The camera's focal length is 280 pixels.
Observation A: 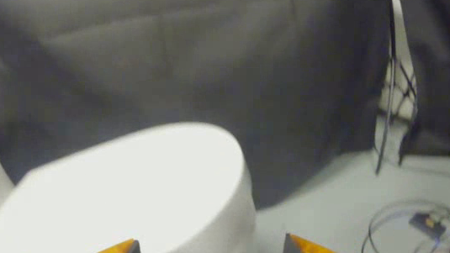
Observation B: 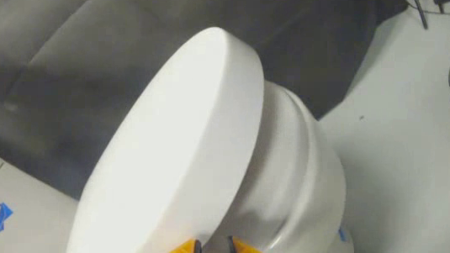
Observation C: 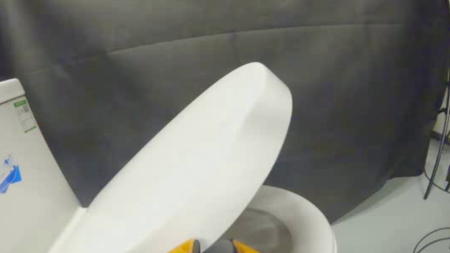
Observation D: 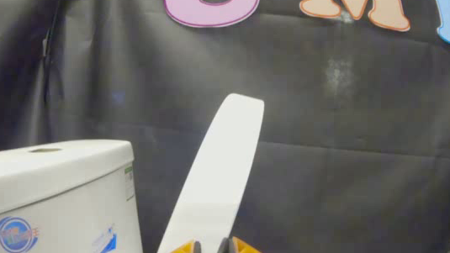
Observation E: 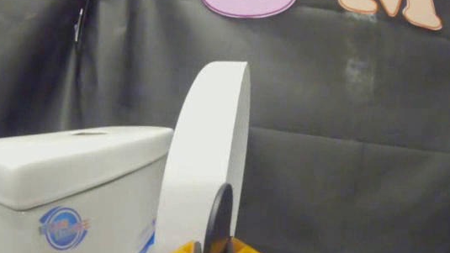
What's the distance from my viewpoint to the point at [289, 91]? 0.744 metres from the camera.
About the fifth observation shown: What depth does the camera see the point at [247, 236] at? 0.777 metres.
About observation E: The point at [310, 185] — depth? Approximately 0.732 metres.
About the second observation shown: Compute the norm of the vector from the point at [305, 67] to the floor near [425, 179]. Estimated: 0.460 metres.
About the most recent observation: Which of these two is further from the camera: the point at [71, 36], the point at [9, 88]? Probably the point at [71, 36].
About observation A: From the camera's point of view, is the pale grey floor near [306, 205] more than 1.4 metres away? No
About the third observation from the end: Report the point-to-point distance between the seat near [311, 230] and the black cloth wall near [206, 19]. approx 0.599 metres
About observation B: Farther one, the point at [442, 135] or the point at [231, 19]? Farther: the point at [231, 19]
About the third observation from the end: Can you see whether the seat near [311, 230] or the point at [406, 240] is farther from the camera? The point at [406, 240], I'd say.
